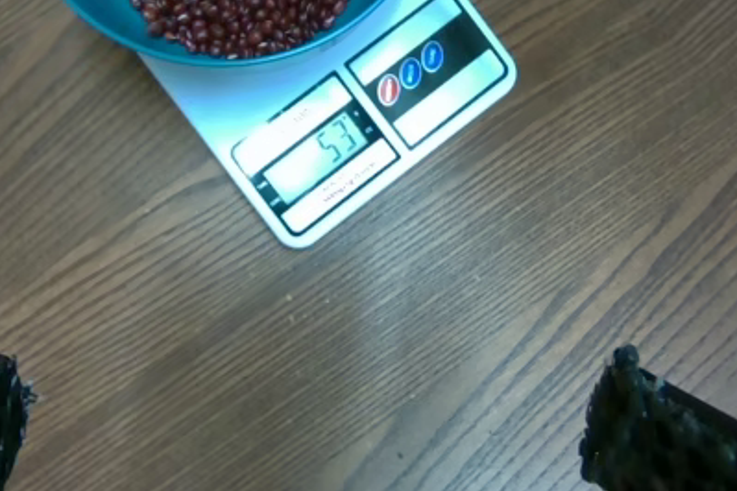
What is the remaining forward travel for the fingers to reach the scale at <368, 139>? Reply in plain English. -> The remaining forward travel before the fingers are even with the scale at <368, 139> is 21.1 cm.
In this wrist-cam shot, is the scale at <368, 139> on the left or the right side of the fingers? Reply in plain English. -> Relative to the end effector, the scale at <368, 139> falls on the right.
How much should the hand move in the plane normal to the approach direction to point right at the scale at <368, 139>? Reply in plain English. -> Aligning the claw with the scale at <368, 139> in the end effector's frame takes 2.6 cm right and 4.4 cm down.
